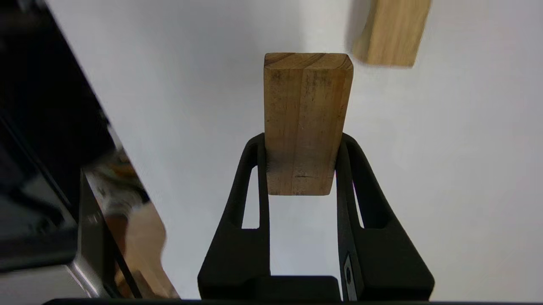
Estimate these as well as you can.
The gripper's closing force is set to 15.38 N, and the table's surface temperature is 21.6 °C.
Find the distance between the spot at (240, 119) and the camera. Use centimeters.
21.9
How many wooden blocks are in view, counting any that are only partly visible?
There are two wooden blocks in view.
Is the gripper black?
Yes, it's black.
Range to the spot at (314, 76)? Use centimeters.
9.8
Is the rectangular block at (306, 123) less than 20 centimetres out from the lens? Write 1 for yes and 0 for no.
1
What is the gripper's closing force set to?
The gripper's closing force is set to 15.38 N.
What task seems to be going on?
Picking up or placing wooden blocks.
